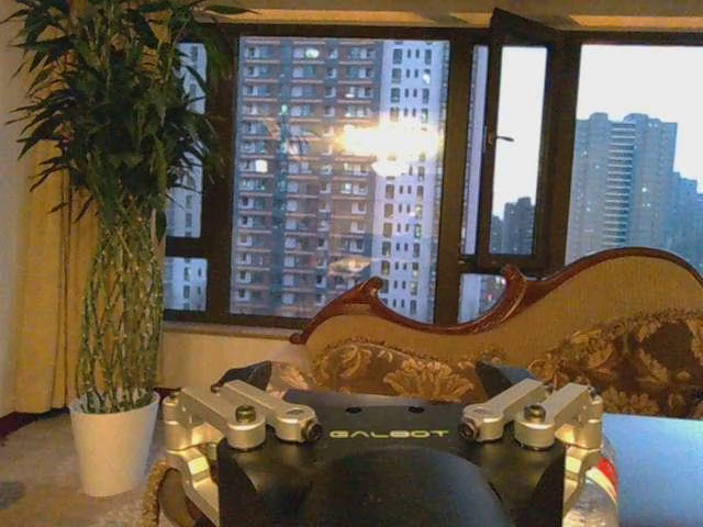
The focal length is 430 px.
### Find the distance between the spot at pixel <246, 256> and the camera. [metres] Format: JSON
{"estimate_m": 2.332}

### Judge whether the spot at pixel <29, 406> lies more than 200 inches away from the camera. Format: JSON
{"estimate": false}

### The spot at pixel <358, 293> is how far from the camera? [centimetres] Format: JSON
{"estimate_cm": 165.8}

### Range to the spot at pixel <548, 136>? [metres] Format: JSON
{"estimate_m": 2.243}

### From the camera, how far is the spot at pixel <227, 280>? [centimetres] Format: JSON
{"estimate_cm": 233.1}

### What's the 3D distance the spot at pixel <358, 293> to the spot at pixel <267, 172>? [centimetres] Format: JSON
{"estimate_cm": 100.3}

